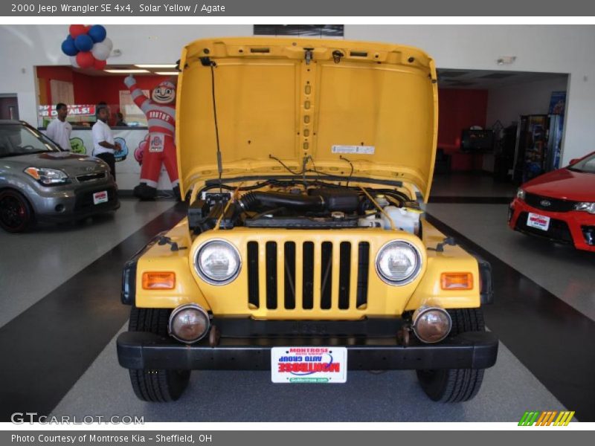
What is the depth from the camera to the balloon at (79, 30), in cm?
901.6
